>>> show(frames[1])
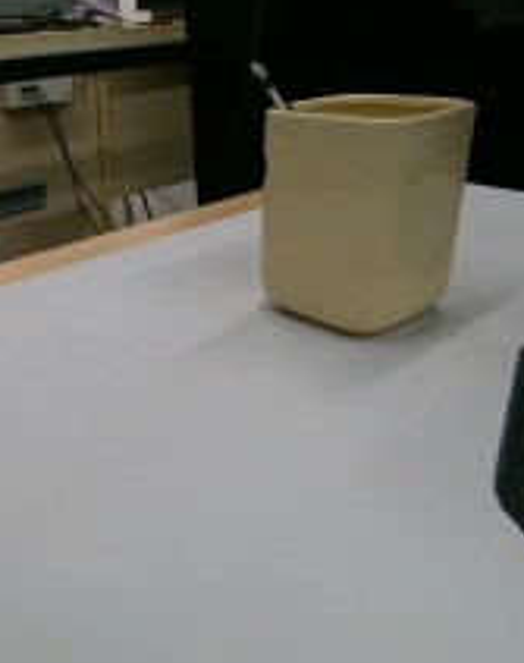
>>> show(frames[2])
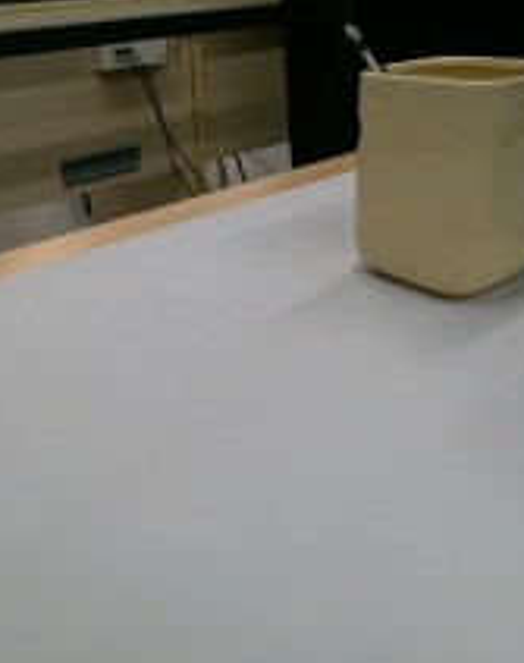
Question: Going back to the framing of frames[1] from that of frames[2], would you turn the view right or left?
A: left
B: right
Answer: B: right

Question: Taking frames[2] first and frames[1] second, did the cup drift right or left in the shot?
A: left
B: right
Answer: A: left

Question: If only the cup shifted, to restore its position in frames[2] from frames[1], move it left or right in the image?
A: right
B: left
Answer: A: right

